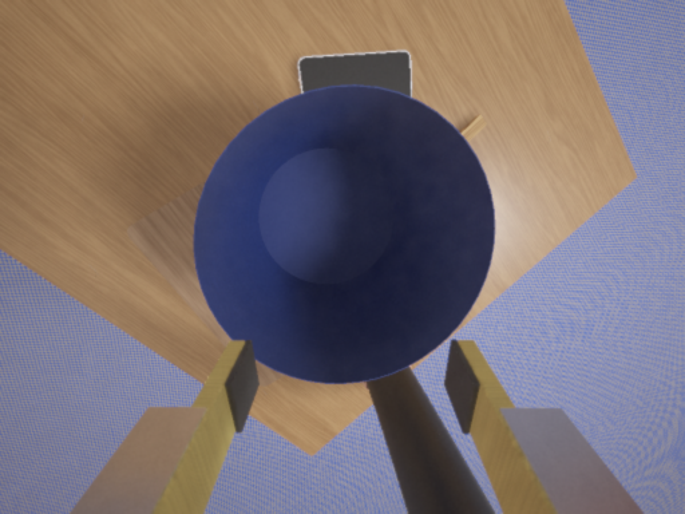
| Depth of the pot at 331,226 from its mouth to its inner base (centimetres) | 18.6 |
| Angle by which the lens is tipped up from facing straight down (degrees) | 19 |
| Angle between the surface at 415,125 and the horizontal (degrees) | 88 |
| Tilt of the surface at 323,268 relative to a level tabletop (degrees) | 0 |
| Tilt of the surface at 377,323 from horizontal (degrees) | 84 |
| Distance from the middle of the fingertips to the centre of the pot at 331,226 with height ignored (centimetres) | 3.1 |
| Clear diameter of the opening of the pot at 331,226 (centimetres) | 24.6 |
